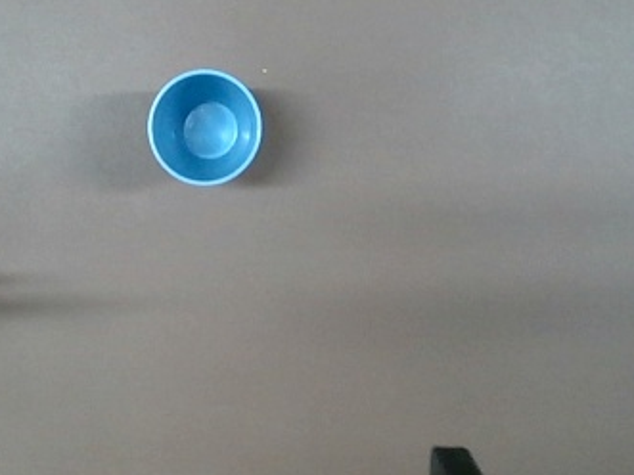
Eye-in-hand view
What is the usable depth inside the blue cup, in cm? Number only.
5.6
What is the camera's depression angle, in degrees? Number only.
80
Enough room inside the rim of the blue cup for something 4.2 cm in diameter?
Yes.
